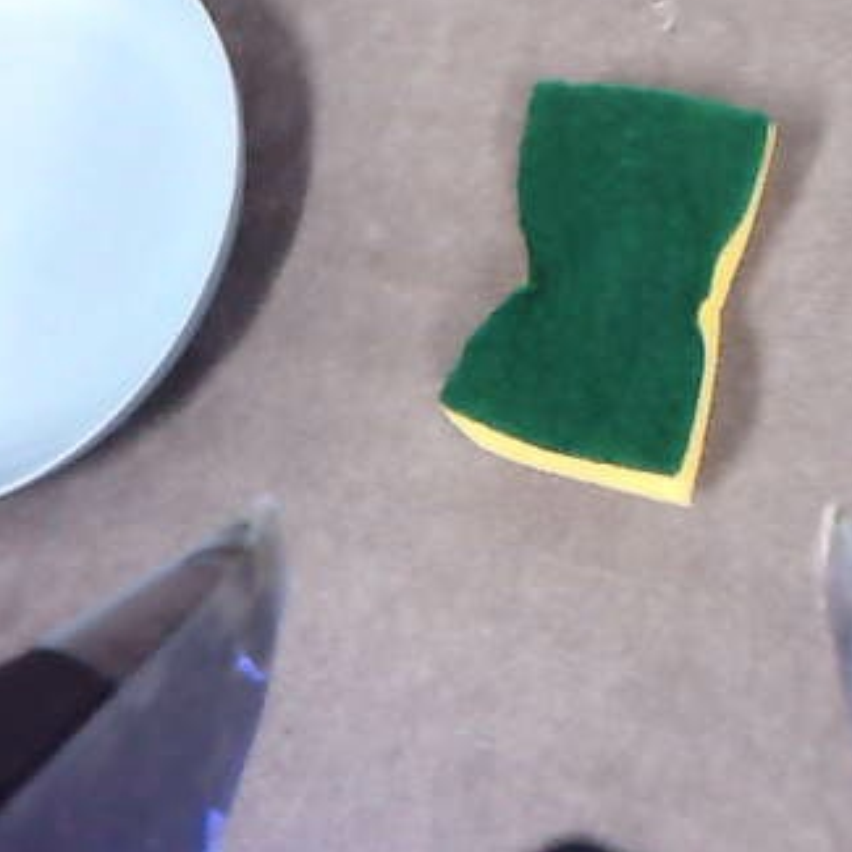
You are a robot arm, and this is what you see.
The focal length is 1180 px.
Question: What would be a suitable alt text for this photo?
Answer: A scrubbing sponge lies on a greyish-brown surface near a pale round dish, with parts of a gripper at the edges.

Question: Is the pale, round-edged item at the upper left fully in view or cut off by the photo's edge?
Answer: Cut off by the edge

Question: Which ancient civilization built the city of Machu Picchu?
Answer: Machu Picchu was built by the Inca civilization.

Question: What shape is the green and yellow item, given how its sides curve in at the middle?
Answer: Like an hourglass

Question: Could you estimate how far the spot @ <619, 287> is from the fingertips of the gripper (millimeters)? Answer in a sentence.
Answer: The Euclidean distance from the gripper fingertips to the spot @ <619, 287> is 169 millimeters.

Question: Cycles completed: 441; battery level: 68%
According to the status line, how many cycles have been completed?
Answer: According to the status line, 441 cycles have been completed.

